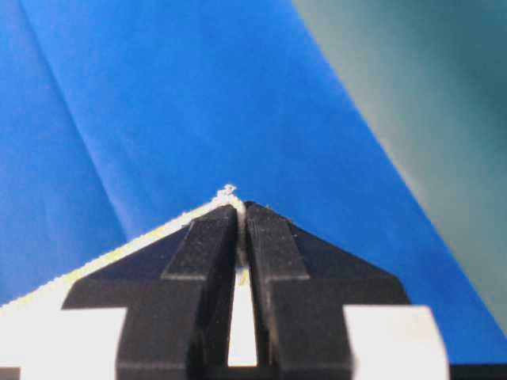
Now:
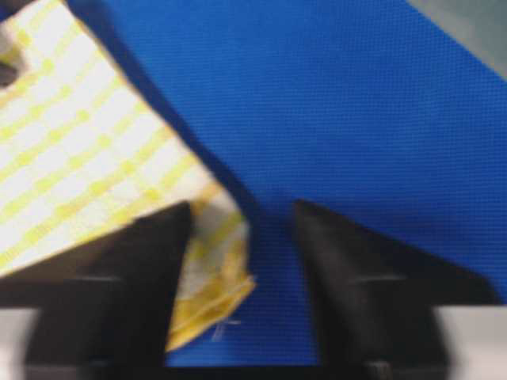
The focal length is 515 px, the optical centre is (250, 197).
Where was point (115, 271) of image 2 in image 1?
on the gripper
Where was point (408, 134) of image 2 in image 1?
hidden
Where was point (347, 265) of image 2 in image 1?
on the gripper
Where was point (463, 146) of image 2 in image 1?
hidden
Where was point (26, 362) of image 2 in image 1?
on the gripper
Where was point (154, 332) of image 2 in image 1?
on the gripper
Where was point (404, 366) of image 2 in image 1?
on the gripper
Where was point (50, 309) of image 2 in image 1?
on the gripper
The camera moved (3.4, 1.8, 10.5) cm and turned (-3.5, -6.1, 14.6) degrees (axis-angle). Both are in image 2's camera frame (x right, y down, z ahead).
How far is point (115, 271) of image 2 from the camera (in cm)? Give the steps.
Same point in image 1: it moves with the camera, so can't triangulate
Estimated depth: about 9.0 cm
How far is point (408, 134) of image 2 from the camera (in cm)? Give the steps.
Same point in image 1: hidden, so can't triangulate
Estimated depth: about 17.8 cm
